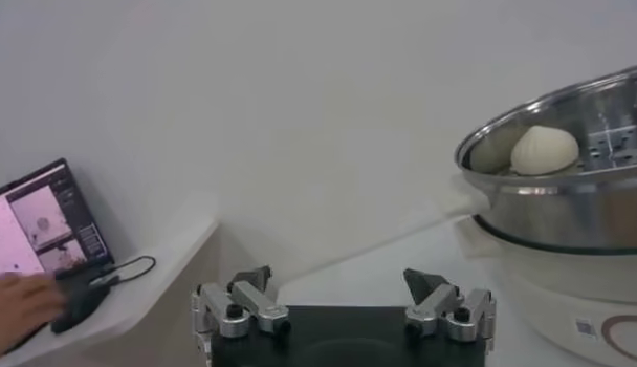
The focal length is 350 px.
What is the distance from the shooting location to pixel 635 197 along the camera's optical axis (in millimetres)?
246

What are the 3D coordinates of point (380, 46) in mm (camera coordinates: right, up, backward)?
(119, 261, -658)

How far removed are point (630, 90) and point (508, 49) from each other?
0.264 metres

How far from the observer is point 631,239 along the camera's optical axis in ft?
0.849

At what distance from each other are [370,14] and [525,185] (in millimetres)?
477

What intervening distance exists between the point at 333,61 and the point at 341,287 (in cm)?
44.5

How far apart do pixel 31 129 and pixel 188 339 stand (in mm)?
596

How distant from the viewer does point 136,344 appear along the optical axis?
880 millimetres

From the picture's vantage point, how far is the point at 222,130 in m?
0.722

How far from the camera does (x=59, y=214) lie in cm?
75.8

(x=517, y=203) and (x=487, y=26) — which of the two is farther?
(x=487, y=26)

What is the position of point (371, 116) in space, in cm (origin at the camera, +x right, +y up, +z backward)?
(10.7, 13.3, -69.4)

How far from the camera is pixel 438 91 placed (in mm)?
672

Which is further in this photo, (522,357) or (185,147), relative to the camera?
(185,147)

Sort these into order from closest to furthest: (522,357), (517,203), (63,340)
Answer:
1. (517,203)
2. (522,357)
3. (63,340)

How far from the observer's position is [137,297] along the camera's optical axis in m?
0.507

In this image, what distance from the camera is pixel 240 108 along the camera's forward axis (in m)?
0.708

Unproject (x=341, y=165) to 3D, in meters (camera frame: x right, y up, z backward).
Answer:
(0.048, 0.038, -0.724)

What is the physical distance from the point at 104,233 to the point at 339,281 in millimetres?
554

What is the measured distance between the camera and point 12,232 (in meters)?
0.777

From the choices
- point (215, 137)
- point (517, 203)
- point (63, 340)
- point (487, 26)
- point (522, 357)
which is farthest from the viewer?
point (215, 137)

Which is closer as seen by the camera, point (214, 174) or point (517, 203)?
point (517, 203)

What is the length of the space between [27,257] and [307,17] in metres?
0.812
